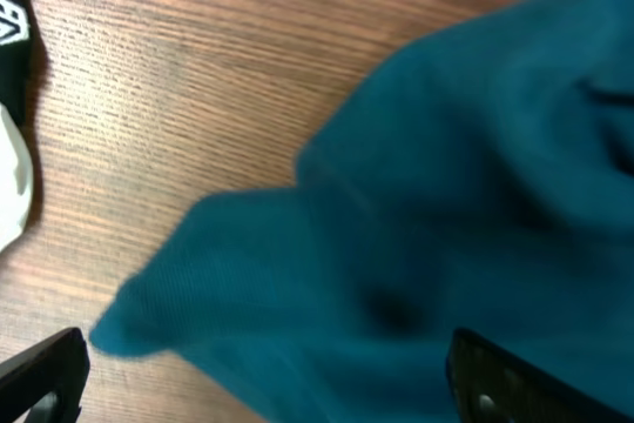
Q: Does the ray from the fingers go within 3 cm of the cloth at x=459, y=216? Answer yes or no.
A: No
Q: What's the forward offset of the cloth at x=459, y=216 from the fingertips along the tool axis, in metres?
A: The cloth at x=459, y=216 is 0.053 m ahead.
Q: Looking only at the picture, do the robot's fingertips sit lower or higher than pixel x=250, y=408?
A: The robot's fingertips are higher in the picture.
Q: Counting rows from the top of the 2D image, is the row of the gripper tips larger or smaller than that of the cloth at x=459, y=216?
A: The row number is larger for the gripper tips.
